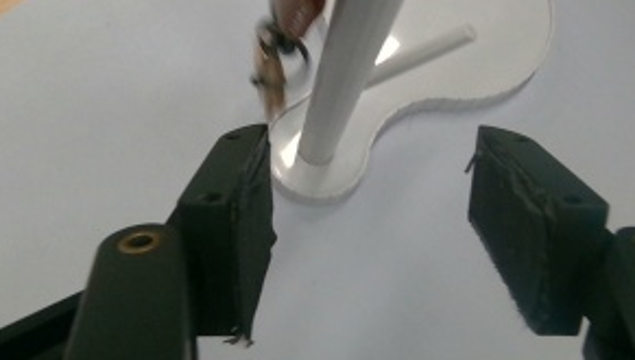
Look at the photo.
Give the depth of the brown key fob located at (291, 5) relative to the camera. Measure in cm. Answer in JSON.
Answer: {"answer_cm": 14.5}
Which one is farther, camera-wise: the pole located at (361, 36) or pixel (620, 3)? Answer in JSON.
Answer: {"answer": "pixel (620, 3)"}
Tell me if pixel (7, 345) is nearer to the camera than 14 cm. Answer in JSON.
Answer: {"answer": true}
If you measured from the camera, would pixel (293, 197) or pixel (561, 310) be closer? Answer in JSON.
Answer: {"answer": "pixel (561, 310)"}
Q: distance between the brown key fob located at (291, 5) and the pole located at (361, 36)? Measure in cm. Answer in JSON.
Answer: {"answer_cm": 2.4}
